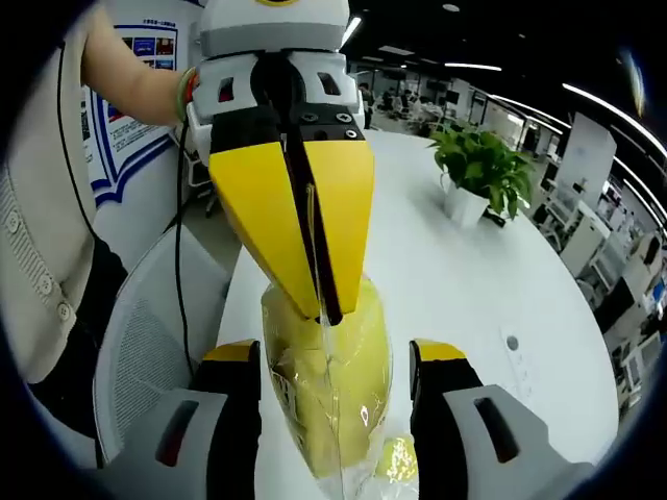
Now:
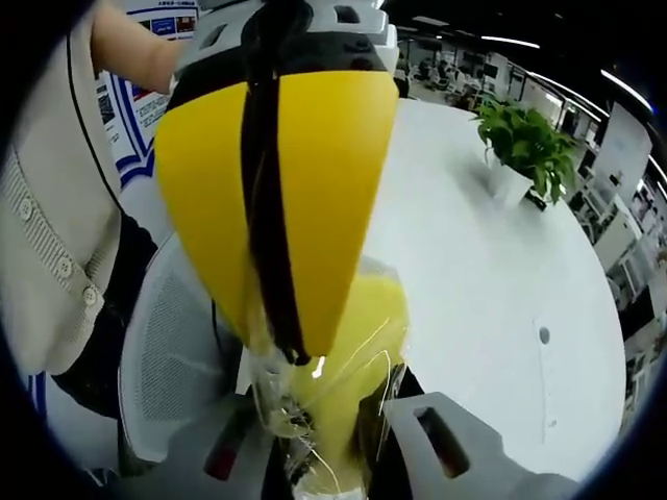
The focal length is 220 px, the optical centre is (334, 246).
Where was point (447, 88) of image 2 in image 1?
[408, 116]
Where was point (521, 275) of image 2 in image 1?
[484, 289]
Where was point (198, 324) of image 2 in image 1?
[168, 351]
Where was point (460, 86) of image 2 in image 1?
[419, 115]
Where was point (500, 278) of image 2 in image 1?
[462, 294]
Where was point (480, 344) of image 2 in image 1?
hidden
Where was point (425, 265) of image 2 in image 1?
[385, 288]
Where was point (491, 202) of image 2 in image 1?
[449, 224]
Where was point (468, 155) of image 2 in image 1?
[425, 181]
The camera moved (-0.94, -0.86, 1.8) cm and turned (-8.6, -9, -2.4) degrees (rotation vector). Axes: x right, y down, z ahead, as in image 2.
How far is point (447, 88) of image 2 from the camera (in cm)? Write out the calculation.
In image 1: (408, 116)
Lens distortion: too large to triangulate
Depth by eye ≈ 385.8 cm
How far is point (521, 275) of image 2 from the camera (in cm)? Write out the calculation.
In image 1: (484, 289)
Lens distortion: too large to triangulate
Depth by eye ≈ 37.8 cm
